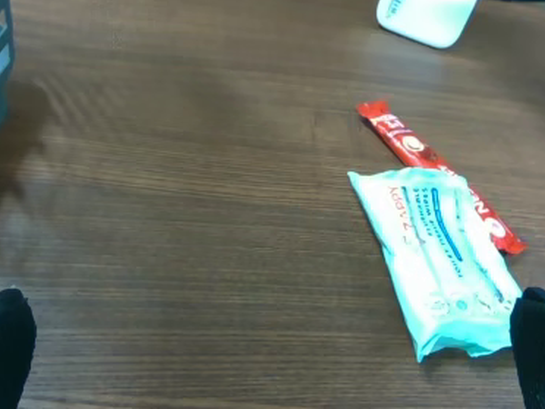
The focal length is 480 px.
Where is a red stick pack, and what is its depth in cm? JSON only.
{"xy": [415, 153], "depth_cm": 35.0}
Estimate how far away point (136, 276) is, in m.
0.254
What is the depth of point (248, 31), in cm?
45.5
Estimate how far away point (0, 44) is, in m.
0.278
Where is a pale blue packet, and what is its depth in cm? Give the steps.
Pixel: (457, 290)
Edge pixels: (410, 169), (480, 354)
Size in pixels = sqrt((480 - 410)**2 + (354 - 169)**2) = 198 px
True size ~ 11.4 cm
Distance = focal length * true size / size in pixels = 480 * 11.4 / 198 = 27.6 cm
